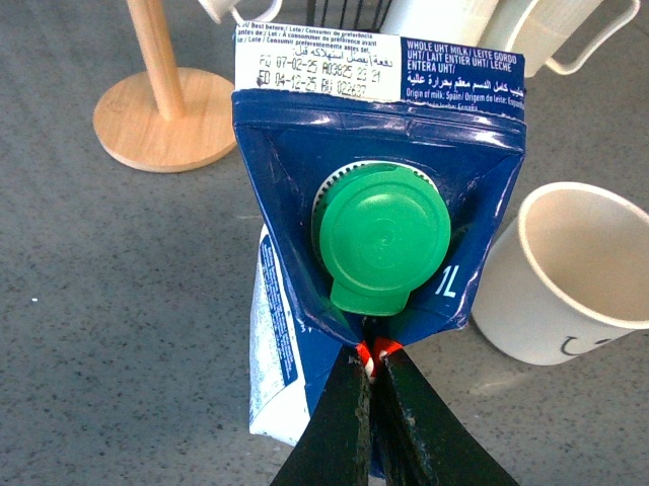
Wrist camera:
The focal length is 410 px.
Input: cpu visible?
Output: Nope
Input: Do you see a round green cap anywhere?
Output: Yep
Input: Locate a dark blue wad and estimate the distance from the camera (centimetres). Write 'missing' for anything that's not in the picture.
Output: missing
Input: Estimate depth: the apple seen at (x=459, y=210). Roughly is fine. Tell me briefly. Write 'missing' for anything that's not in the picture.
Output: missing
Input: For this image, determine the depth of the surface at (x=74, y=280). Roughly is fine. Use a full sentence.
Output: The estimated depth of the surface at (x=74, y=280) from the camera is 27 centimeters.
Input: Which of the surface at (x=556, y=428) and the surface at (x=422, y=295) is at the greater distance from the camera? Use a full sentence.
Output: When the surface at (x=556, y=428) and the surface at (x=422, y=295) are compared by camera distance, the farther is the surface at (x=556, y=428).
